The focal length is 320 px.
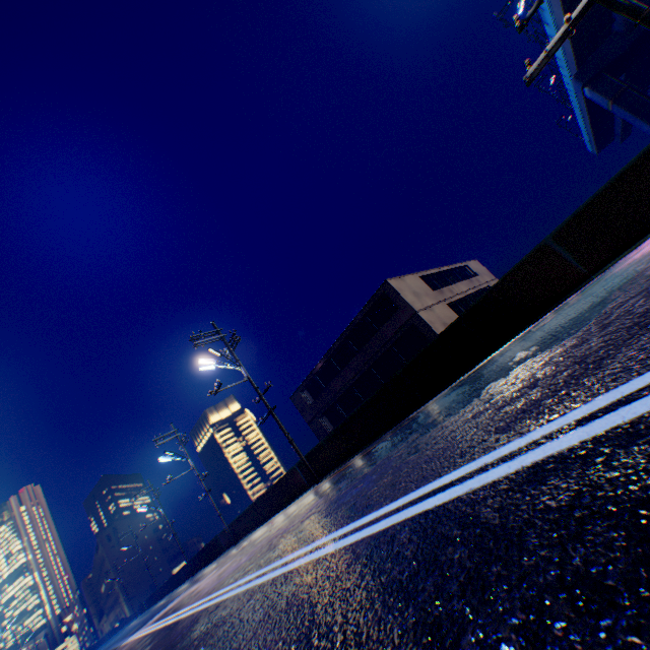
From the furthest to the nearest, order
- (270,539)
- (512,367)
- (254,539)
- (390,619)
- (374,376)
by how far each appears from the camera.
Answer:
(374,376) > (254,539) > (270,539) > (512,367) > (390,619)

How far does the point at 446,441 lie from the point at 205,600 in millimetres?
5494

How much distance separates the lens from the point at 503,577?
93cm

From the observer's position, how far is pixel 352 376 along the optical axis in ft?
85.2

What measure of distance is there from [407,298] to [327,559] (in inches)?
809

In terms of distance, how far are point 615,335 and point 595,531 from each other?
1953 millimetres

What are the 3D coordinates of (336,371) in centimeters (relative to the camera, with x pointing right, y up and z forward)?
(100, -397, 2792)

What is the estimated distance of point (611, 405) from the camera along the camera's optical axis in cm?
138

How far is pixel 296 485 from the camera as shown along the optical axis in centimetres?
1645

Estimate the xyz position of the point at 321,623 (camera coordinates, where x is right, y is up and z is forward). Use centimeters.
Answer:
(-2, -139, 152)

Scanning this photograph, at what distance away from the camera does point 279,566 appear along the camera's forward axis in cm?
354

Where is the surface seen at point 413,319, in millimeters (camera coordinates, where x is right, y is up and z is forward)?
(5858, 368, 21422)

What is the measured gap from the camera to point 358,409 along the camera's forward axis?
41.3 feet

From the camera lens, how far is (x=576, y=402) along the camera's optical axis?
5.51ft

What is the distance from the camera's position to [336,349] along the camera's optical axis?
27.1 m

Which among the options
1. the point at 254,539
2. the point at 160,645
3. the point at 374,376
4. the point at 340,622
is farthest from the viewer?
the point at 374,376

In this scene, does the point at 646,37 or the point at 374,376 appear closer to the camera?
the point at 374,376

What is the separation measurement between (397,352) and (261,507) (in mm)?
13313

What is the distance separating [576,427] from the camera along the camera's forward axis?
4.71ft

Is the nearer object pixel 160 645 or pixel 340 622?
pixel 340 622

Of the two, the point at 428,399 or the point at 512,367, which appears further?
the point at 428,399

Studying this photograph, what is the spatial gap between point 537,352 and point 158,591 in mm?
54050

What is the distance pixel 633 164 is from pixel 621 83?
38425 mm
